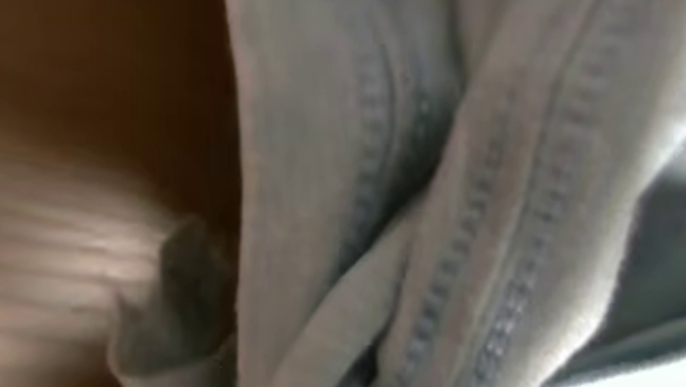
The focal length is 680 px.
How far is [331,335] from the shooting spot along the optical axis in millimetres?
81

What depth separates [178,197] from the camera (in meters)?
0.102

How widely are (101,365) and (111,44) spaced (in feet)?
0.168

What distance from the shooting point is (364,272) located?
0.269 feet

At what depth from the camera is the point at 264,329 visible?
0.081 m

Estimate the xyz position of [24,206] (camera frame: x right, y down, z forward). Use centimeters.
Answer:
(-4.5, 0.2, 9.5)

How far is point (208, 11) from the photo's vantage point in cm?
9.3

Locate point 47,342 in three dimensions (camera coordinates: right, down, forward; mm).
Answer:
(-46, 23, 104)

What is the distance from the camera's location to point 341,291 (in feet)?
0.268

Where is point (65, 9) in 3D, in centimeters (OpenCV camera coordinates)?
(-3.5, -2.3, 8.7)

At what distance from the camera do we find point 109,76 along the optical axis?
0.302 feet

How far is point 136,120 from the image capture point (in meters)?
0.095

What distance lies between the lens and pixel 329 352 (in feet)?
0.266
